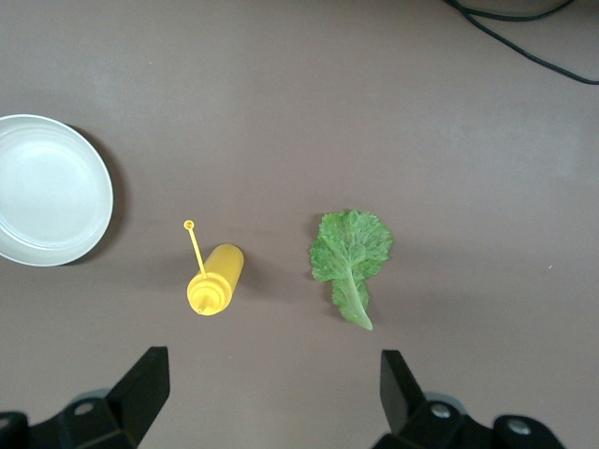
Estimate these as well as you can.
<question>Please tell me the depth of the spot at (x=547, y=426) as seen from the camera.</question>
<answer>about 0.604 metres</answer>
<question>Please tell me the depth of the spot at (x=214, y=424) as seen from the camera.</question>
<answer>about 0.572 metres</answer>
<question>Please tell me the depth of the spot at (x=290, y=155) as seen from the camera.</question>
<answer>about 0.503 metres</answer>
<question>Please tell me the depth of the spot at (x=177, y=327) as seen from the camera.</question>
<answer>about 0.540 metres</answer>
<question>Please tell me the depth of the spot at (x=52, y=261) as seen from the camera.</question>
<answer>about 0.495 metres</answer>
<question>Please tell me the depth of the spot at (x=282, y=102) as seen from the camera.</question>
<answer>about 0.489 metres</answer>
